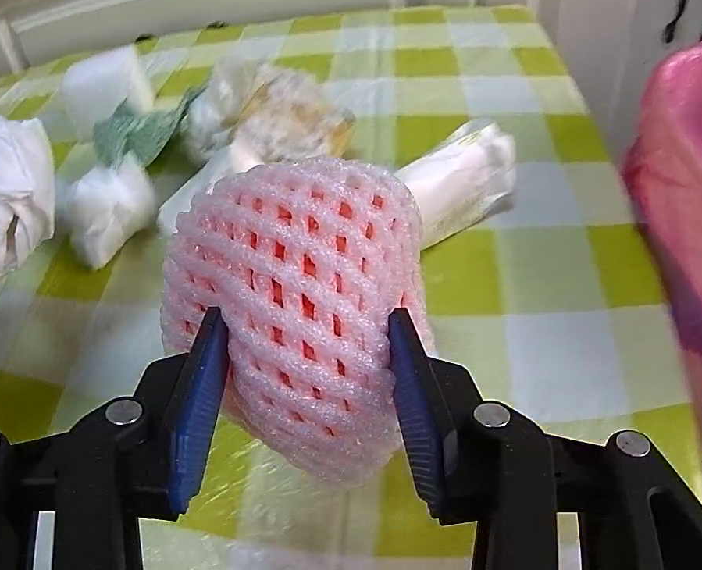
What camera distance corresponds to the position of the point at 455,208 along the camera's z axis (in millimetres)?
245

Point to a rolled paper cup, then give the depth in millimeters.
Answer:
[466,174], 237 millimeters

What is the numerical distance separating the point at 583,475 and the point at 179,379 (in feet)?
0.26

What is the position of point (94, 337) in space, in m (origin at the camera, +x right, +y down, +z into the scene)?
(-0.142, 0.034, 0.242)

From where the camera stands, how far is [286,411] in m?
0.11

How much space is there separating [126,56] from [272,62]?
140mm

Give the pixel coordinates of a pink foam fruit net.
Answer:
[294,268]

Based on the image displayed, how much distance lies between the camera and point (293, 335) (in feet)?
0.35

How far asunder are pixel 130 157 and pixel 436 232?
0.18 m

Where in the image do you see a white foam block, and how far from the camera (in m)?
(107,88), 0.329 m

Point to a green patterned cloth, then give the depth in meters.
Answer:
(130, 135), 0.246 meters

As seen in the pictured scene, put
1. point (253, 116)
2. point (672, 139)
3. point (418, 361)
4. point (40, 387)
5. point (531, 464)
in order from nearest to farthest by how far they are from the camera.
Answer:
1. point (531, 464)
2. point (418, 361)
3. point (672, 139)
4. point (40, 387)
5. point (253, 116)

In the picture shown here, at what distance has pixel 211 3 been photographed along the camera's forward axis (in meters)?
0.48

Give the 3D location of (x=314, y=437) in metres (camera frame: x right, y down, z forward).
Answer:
(-0.008, 0.038, 0.115)

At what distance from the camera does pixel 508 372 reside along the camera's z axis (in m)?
0.21

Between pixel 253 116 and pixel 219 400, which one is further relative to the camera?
pixel 253 116

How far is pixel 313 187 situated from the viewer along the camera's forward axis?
0.12 metres

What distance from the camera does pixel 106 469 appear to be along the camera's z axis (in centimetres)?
6.5

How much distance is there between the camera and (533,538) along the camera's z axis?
56mm

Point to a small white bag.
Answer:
[107, 205]

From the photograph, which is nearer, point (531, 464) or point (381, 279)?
point (531, 464)

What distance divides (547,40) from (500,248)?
276mm
